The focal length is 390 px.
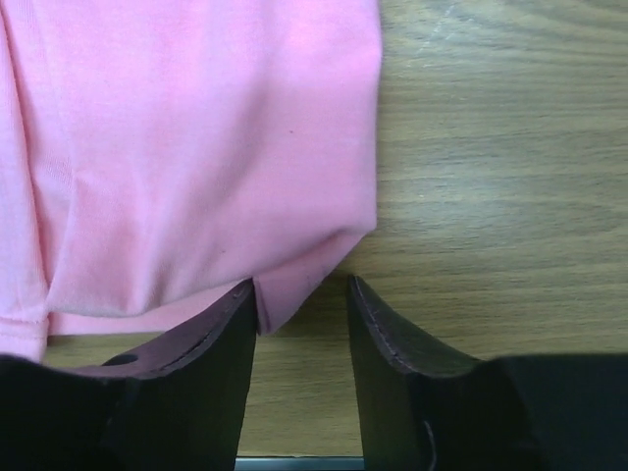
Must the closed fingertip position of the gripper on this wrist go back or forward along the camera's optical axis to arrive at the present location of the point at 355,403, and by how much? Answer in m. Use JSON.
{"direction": "forward", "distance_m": 0.021}

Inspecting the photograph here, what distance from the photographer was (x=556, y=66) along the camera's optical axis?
0.122 metres

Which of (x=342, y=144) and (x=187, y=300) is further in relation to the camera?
(x=187, y=300)

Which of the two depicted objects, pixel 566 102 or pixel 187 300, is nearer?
pixel 566 102

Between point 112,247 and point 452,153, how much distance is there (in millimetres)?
127

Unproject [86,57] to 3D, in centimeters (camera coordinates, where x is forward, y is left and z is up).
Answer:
(12.9, 7.7, 6.1)

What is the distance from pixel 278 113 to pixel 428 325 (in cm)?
9.9

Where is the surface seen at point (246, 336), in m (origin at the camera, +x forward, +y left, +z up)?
(0.117, 0.021, -0.030)

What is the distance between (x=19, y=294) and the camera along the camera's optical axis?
15.4 centimetres

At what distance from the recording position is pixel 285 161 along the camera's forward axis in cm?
13.5

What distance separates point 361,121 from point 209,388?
0.305 feet

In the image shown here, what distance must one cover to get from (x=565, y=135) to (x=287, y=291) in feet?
0.368

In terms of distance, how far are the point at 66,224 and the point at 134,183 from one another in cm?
3.5

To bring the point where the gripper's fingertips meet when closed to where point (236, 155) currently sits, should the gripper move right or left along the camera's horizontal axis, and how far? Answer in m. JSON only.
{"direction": "left", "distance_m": 0.022}

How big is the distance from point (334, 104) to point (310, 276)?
63mm

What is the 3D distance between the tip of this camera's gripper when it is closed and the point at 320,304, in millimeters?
12

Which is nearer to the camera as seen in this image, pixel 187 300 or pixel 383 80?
pixel 383 80

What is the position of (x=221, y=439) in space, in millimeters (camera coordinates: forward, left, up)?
(88, 22, -46)

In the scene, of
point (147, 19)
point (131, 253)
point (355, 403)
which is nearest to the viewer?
point (147, 19)

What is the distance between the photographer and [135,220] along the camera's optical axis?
14.2 centimetres

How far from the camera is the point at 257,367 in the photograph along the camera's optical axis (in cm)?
16.7

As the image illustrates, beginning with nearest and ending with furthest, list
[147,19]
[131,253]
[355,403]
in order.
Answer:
[147,19] → [131,253] → [355,403]

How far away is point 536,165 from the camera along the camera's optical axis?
132 millimetres

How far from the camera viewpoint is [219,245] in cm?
14.3

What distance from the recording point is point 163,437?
6.0cm

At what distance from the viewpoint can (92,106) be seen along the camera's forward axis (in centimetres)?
13.4

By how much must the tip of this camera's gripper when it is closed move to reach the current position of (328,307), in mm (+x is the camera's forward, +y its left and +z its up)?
(6, -10, -9)
